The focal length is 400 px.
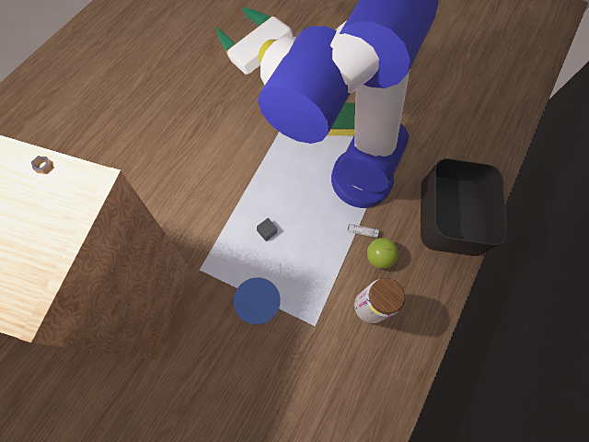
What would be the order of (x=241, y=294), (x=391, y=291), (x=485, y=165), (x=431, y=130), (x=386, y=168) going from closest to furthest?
(x=391, y=291) < (x=386, y=168) < (x=241, y=294) < (x=485, y=165) < (x=431, y=130)

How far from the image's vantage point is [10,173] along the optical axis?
16.11 inches

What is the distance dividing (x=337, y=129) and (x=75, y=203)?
2.136 feet

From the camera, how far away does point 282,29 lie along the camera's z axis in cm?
60.5

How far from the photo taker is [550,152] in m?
1.228

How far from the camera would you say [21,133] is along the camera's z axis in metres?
0.907

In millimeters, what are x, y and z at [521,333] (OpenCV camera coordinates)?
(479, 238, 840)

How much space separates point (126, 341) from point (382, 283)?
0.426 meters

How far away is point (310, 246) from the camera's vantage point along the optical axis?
853 mm

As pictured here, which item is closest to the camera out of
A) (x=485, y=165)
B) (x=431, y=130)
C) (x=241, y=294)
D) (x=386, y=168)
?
(x=386, y=168)

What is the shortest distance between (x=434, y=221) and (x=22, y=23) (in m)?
1.995

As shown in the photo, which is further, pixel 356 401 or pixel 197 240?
pixel 197 240

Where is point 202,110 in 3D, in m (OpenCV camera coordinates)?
(-0.224, -0.266, 0.961)

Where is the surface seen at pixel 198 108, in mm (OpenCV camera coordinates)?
(-233, -273, 963)

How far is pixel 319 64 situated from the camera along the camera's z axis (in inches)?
19.77

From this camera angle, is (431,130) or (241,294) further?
(431,130)

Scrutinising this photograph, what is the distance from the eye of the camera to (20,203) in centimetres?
39.9

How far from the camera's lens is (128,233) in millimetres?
481

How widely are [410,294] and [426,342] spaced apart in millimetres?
99

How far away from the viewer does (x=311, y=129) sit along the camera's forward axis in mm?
538

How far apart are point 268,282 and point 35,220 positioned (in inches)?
19.08

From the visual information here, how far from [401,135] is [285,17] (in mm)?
554

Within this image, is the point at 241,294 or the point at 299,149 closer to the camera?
the point at 241,294
